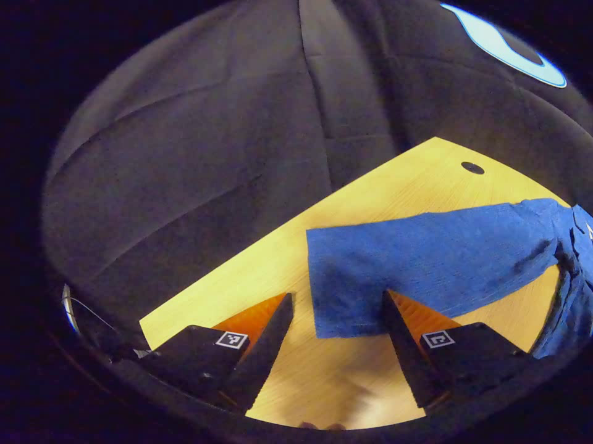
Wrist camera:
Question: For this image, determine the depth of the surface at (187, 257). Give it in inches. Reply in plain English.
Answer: The camera's distance to the surface at (187, 257) comes out to 19.8 in.

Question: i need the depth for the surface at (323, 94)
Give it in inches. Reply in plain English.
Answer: Along the camera's viewing axis, the surface at (323, 94) is 16.6 in out.

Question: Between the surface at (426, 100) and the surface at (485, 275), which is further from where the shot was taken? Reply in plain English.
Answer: Of the surface at (485, 275) and the surface at (426, 100), the one with the larger depth is the surface at (426, 100).

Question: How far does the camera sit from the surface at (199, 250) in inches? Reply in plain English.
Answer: From where the picture was taken, the surface at (199, 250) is about 20.3 in away.

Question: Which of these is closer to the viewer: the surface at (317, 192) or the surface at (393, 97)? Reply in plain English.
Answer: In the depth comparison of the surface at (317, 192) and the surface at (393, 97), the closer one is the surface at (393, 97).

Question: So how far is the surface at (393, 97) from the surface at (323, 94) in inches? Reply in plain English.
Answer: The estimated distance from the surface at (323, 94) to the surface at (393, 97) is 7.7 in.

